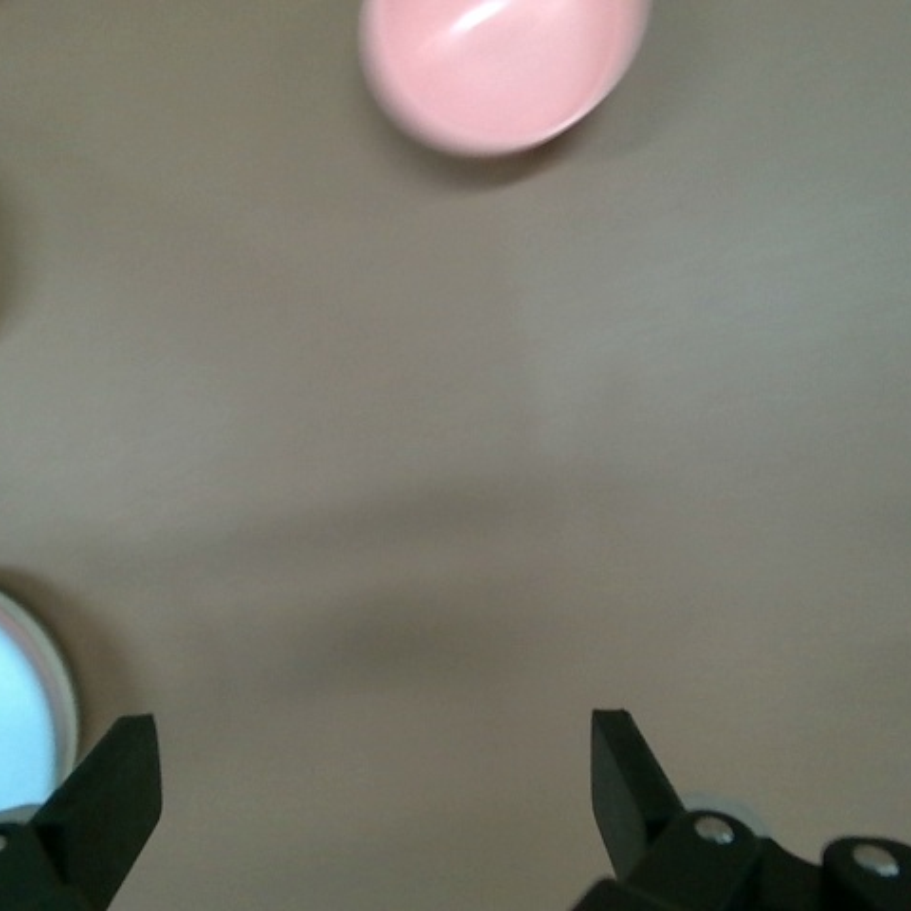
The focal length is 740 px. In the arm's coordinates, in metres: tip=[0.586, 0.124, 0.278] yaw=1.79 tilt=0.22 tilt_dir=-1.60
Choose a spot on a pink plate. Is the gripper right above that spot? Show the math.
Pink plate: at (481, 76)
Spot straight below the gripper: (502, 527)
Offset right in the picture ≈ -0.008 m
Offset up in the picture ≈ 0.258 m
Picture right, in the arm's axes = (cos(yaw), sin(yaw)) = (cos(1.79), sin(1.79)) = (-0.217, 0.976)
Picture up, in the arm's axes = (-sin(yaw), cos(yaw)) = (-0.976, -0.217)
Move = offset right · picture right + offset up · picture up = -0.008 · (-0.217, 0.976) + 0.258 · (-0.976, -0.217) = (-0.250, -0.064) m
New position = tip + move = (0.586, 0.124) + (-0.250, -0.064) = (0.336, 0.060) m
Distance to move = √((-0.250)² + (-0.064)²) = 0.258 m
Lined up (within 0.02 m)? 0.258 ≥ 0.02, so no
